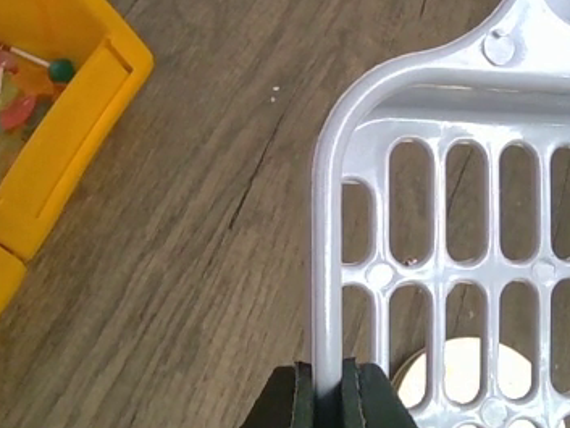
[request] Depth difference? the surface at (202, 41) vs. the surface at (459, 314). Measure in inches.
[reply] 2.4 inches.
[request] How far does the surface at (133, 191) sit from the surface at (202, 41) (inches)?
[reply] 4.1 inches.
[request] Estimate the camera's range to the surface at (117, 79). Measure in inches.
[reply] 12.2 inches.
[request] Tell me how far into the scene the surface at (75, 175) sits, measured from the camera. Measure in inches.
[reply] 11.5 inches.
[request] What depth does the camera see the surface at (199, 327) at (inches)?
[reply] 11.9 inches.
